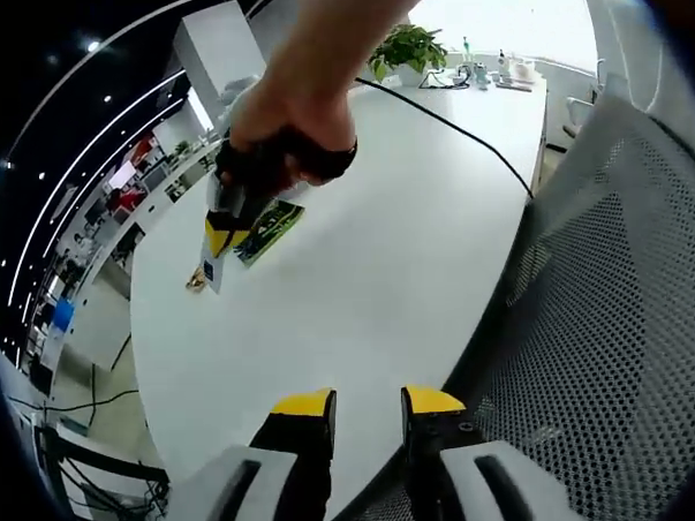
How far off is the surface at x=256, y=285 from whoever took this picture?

Estimated at 0.282 meters.

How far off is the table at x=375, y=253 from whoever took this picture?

Estimated at 0.251 meters.

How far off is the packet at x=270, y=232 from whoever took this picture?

Estimated at 0.345 meters.

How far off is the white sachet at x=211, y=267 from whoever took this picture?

Estimated at 0.261 meters.

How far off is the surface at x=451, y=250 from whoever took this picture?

Estimated at 0.221 meters.

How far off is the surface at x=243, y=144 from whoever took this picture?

Estimated at 0.170 meters.

